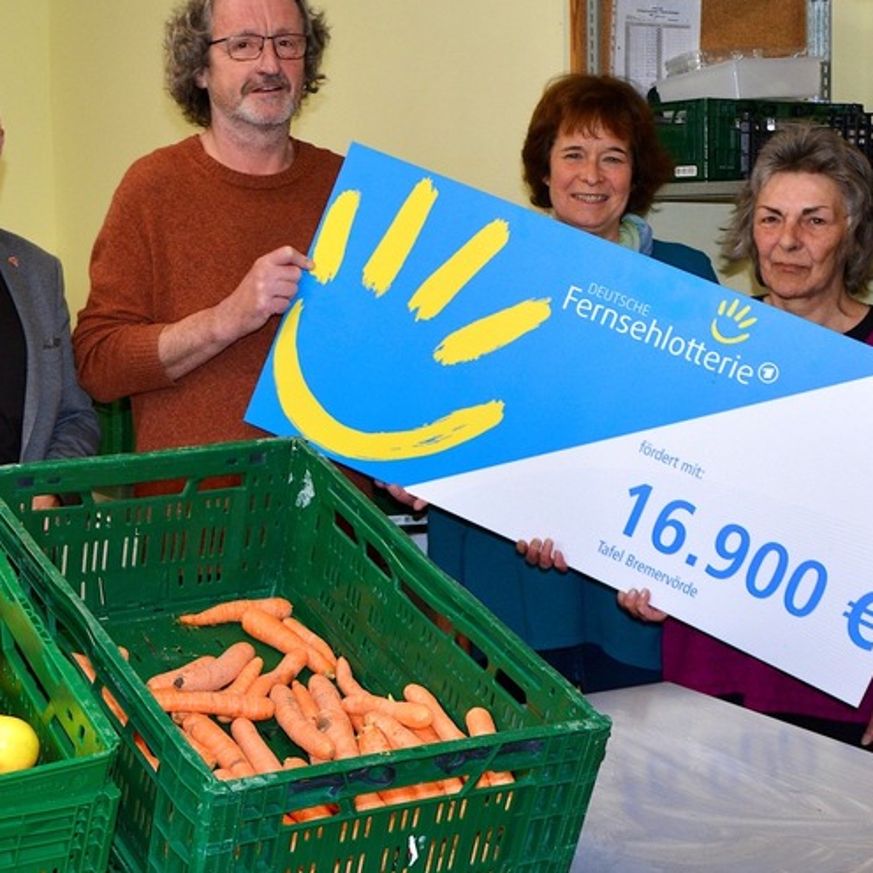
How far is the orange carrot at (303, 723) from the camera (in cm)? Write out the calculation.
Edge pixels: (272, 688), (331, 761)
True size ≈ 8.9 cm
Apparent size = √((331 - 272)² + (761 - 688)²) = 94 px
Focal length ≈ 1730 px
Distance from the camera = focal length × true size / apparent size = 1730 × 8.9 / 94 = 163.8 cm
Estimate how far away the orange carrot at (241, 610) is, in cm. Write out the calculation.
Edge pixels: (179, 617), (292, 607)
True size ≈ 12.5 cm
Apparent size = √((292 - 179)² + (617 - 607)²) = 113 px
Distance from the camera = focal length × true size / apparent size = 1730 × 12.5 / 113 = 191.4 cm
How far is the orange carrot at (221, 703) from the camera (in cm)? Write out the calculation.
Edge pixels: (157, 702), (274, 708)
True size ≈ 11.3 cm
Apparent size = √((274 - 157)² + (708 - 702)²) = 117 px
Distance from the camera = focal length × true size / apparent size = 1730 × 11.3 / 117 = 167.1 cm
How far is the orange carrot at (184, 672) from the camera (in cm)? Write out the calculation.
Edge pixels: (146, 684), (211, 684)
True size ≈ 6.5 cm
Apparent size = 211 - 146 = 65 px
Distance from the camera = focal length × true size / apparent size = 1730 × 6.5 / 65 = 173.0 cm
